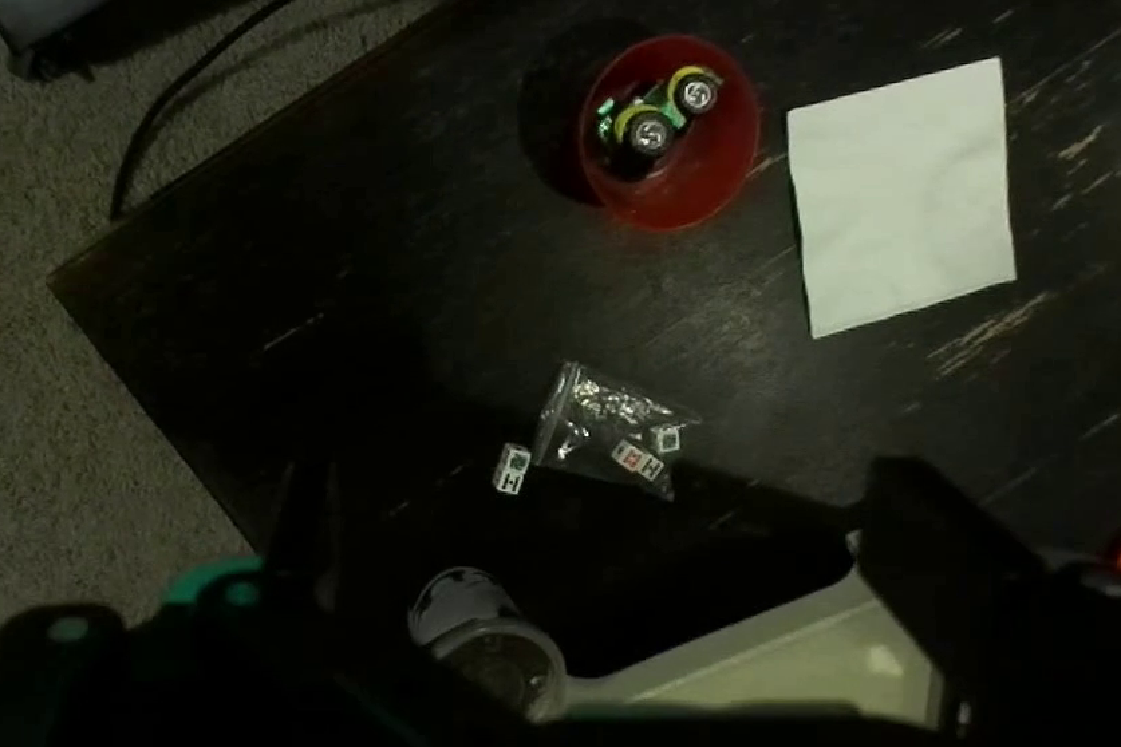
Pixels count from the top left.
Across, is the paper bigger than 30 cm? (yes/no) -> No
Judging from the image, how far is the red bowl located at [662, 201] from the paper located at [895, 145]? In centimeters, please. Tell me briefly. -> The distance is about 17.5 cm.
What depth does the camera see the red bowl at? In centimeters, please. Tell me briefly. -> The red bowl sits about 66.9 cm away.
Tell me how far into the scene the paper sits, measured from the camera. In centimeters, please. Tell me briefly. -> I'd say 69.0 cm.
